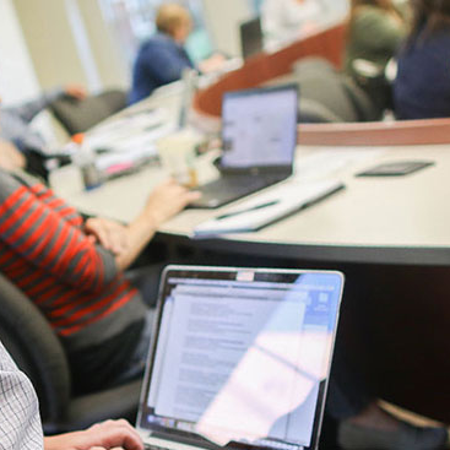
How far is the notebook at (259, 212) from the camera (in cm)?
174.5
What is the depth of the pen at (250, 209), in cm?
181.0
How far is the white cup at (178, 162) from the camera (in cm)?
234.0
